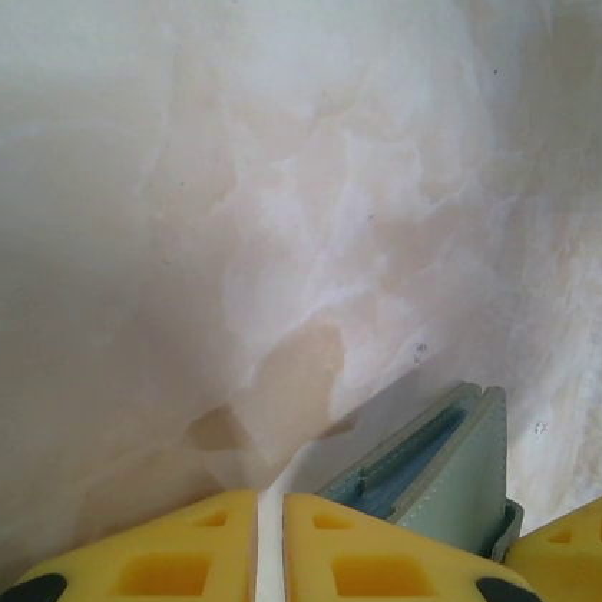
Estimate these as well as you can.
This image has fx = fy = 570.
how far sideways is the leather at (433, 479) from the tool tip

33 millimeters right.

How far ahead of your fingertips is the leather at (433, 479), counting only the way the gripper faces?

19 millimeters.

